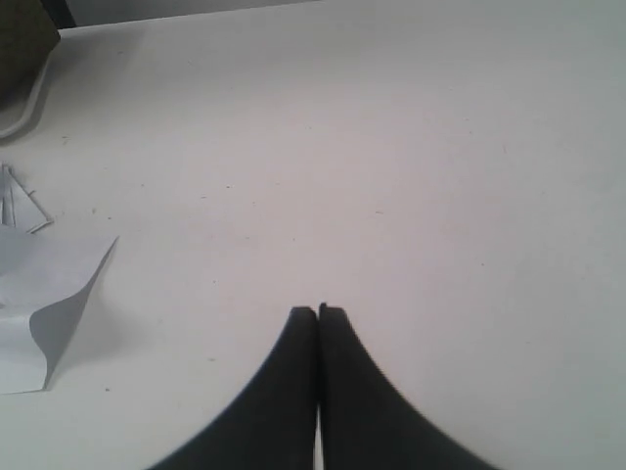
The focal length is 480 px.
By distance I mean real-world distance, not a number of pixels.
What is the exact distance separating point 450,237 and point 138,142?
27.6cm

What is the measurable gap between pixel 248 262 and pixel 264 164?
105 mm

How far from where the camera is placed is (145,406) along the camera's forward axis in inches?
9.45

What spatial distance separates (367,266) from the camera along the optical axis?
29.2cm

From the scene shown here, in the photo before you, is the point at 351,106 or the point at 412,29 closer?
the point at 351,106

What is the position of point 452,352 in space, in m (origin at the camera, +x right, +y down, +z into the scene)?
(0.072, 0.070, 0.246)

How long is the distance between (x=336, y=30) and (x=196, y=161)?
10.62 inches

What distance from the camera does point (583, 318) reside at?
0.25 metres

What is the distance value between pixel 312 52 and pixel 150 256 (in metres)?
0.31

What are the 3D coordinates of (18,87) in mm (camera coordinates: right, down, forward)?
(-306, -131, 509)

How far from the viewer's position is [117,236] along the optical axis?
33.3 cm

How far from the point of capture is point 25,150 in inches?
16.85

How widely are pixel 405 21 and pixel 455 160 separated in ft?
0.89

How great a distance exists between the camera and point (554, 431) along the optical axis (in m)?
0.21

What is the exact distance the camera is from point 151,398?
243 mm

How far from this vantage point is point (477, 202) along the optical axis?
0.33m

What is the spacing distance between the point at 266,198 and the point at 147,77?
25.2cm

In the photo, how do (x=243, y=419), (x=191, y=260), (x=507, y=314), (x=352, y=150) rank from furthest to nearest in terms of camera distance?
1. (x=352, y=150)
2. (x=191, y=260)
3. (x=507, y=314)
4. (x=243, y=419)

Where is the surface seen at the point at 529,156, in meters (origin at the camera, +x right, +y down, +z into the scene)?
(0.162, -0.042, 0.359)

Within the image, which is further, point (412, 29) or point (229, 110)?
point (412, 29)

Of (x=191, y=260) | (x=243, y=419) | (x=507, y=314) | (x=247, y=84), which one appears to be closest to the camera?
(x=243, y=419)

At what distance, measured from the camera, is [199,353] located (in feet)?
0.85

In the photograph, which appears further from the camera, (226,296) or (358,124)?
(358,124)
